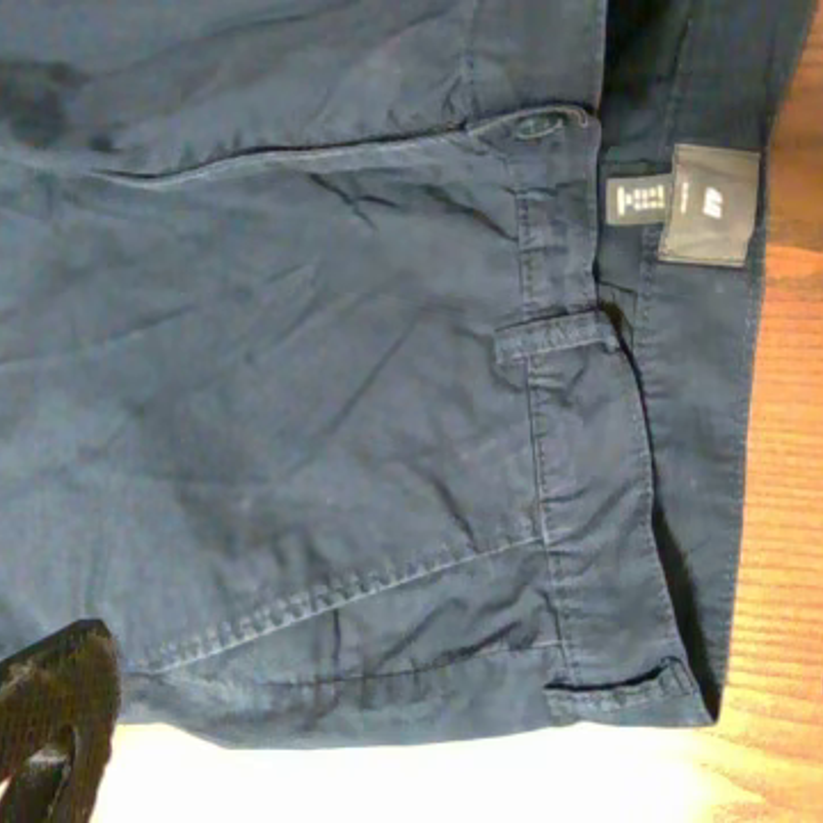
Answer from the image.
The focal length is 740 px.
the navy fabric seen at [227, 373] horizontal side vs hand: Left
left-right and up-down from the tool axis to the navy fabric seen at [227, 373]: 10 centimetres left, 4 centimetres down
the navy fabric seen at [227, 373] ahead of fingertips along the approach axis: 20 centimetres
